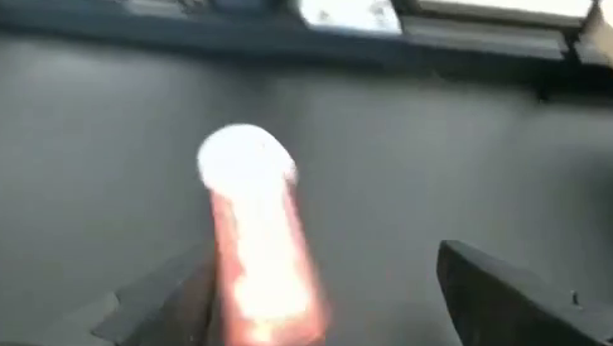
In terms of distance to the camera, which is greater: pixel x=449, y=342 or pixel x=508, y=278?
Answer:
pixel x=449, y=342
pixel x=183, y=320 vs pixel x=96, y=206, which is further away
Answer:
pixel x=96, y=206
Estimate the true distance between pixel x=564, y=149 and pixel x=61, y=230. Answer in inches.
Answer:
8.3 in
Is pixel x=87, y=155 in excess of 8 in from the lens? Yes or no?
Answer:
no
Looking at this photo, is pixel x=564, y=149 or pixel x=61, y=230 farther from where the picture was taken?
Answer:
pixel x=564, y=149
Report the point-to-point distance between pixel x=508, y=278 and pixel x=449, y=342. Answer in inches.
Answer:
1.6 in
